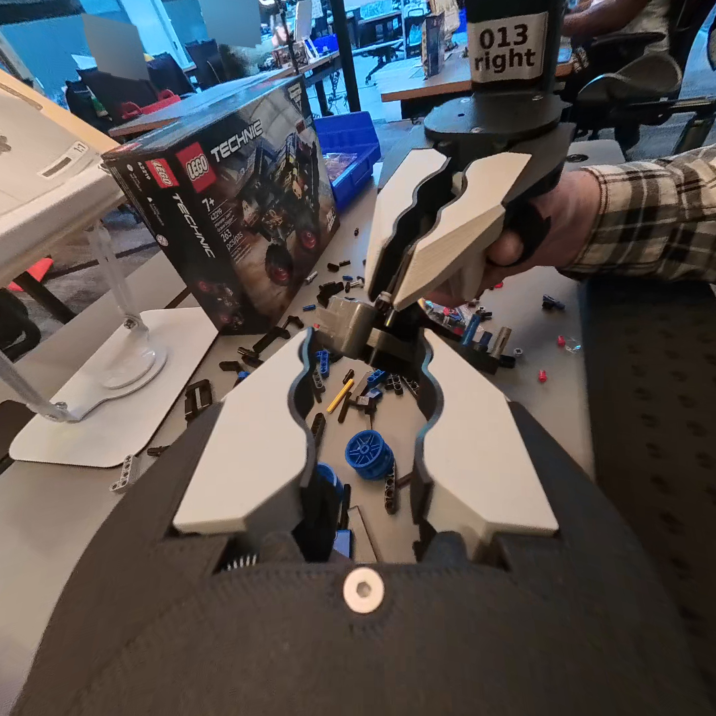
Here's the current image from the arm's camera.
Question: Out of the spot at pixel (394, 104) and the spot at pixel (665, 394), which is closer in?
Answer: spot at pixel (665, 394)

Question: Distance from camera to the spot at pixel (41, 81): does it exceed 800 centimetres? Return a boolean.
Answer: false

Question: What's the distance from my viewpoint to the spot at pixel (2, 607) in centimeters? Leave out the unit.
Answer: 23.1

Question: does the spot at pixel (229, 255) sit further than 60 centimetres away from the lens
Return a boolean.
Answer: false

